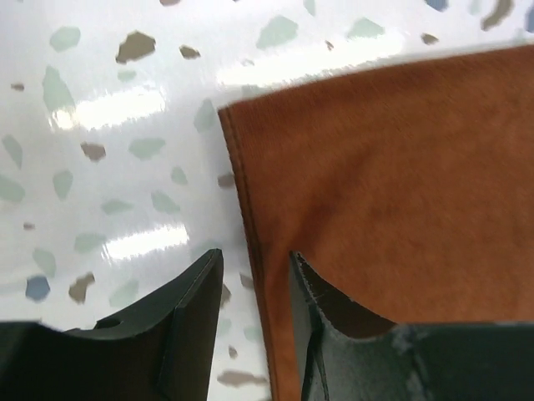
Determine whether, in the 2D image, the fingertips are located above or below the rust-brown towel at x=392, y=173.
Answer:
below
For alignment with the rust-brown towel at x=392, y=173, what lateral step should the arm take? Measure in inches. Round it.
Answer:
right 3 inches
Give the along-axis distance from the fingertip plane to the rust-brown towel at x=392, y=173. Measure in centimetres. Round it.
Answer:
about 4 centimetres
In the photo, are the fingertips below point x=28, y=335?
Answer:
no
